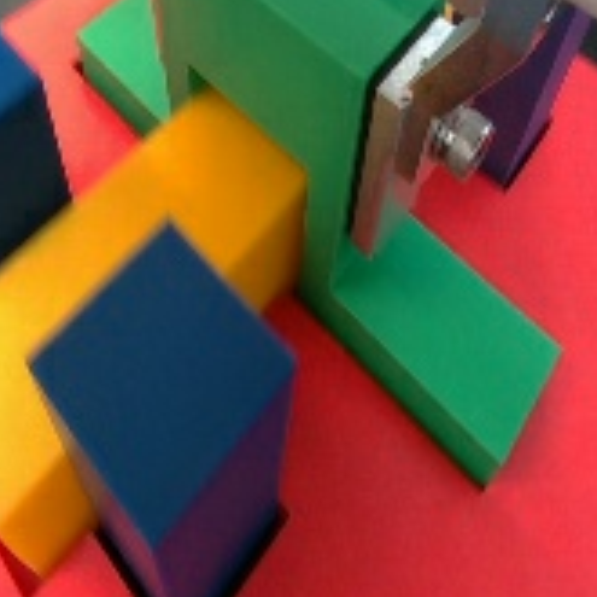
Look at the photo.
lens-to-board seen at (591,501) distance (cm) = 14.2
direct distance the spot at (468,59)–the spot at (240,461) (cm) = 6.4
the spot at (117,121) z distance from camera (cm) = 17.9
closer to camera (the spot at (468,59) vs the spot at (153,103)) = spot at (468,59)
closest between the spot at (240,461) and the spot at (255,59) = spot at (240,461)
